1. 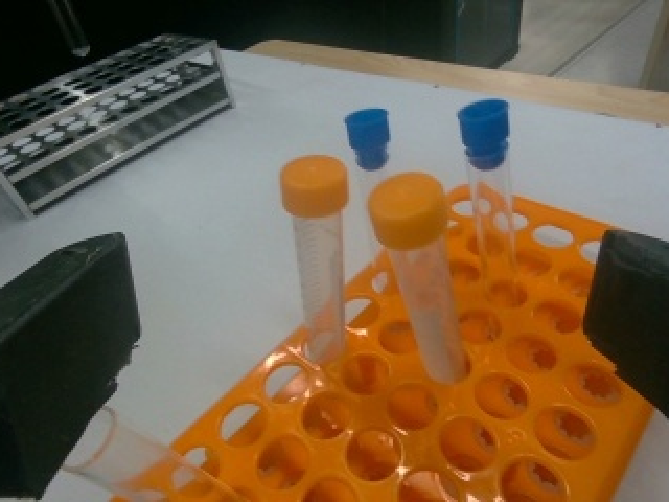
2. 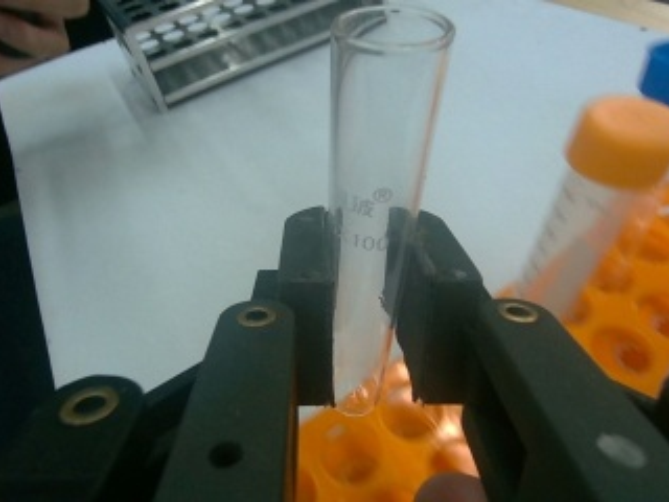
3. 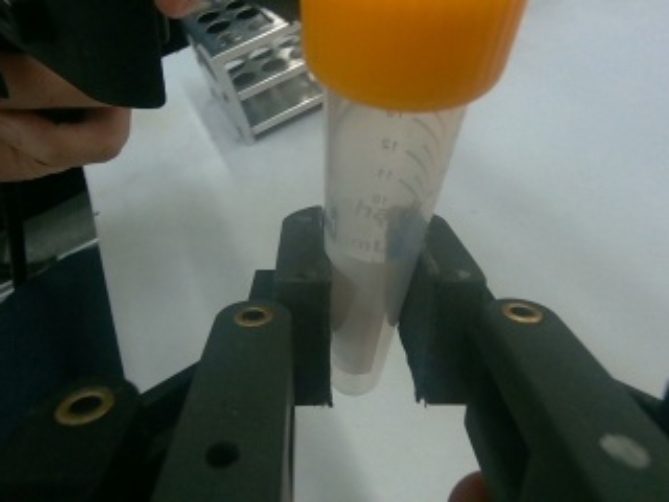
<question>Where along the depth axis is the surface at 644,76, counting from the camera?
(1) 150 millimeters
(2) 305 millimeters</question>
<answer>(2) 305 millimeters</answer>
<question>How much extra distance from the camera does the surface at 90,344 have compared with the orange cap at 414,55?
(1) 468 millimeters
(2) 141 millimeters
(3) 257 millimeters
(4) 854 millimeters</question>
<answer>(3) 257 millimeters</answer>
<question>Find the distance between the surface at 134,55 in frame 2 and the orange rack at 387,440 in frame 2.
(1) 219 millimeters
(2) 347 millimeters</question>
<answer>(2) 347 millimeters</answer>
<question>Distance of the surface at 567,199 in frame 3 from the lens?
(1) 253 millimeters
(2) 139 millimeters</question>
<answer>(1) 253 millimeters</answer>
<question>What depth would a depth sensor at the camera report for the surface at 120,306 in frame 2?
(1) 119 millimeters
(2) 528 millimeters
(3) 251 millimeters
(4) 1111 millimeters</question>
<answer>(3) 251 millimeters</answer>
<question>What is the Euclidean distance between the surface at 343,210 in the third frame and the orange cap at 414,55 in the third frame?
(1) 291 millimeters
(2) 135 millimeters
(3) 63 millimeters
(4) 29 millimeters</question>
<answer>(4) 29 millimeters</answer>
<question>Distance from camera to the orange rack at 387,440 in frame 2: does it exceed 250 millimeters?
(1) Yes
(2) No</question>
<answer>(2) No</answer>
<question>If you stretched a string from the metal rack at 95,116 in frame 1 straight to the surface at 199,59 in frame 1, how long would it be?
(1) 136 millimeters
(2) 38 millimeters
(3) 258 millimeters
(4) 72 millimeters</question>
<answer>(1) 136 millimeters</answer>
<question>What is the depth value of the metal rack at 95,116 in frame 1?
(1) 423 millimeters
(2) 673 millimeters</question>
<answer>(1) 423 millimeters</answer>
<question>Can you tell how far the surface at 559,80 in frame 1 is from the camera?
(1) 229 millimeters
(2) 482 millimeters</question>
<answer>(2) 482 millimeters</answer>
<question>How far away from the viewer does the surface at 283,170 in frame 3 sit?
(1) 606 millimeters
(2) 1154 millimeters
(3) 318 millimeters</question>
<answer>(3) 318 millimeters</answer>
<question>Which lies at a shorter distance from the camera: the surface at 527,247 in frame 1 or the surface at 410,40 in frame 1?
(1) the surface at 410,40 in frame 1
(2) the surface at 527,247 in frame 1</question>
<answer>(2) the surface at 527,247 in frame 1</answer>
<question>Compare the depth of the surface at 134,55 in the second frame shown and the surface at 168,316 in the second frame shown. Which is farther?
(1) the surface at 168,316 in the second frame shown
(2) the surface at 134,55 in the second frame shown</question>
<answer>(2) the surface at 134,55 in the second frame shown</answer>
